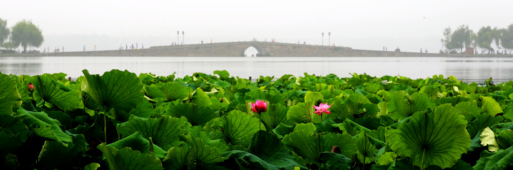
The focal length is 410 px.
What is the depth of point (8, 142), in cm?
266.8
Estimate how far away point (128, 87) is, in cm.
272.6
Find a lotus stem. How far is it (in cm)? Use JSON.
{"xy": [104, 122], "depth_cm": 273.1}
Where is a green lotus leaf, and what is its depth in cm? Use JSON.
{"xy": [156, 130], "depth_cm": 270.8}
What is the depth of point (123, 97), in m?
2.729
